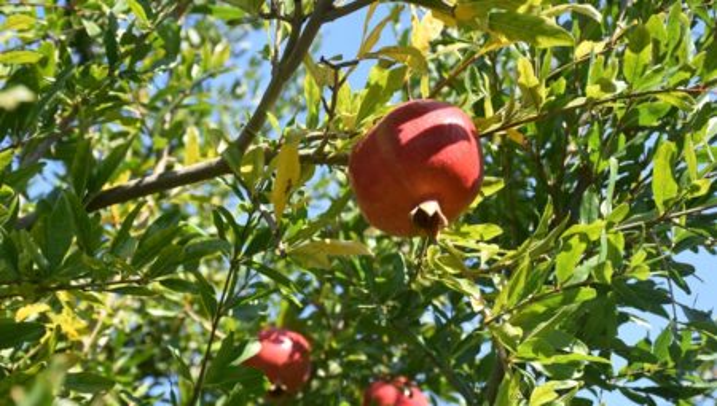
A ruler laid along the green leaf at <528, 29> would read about 5.2 cm.
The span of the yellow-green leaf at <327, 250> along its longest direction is 5.1 cm.
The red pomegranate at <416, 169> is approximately 8.8 cm in width.
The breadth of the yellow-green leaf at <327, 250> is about 1.9 cm.
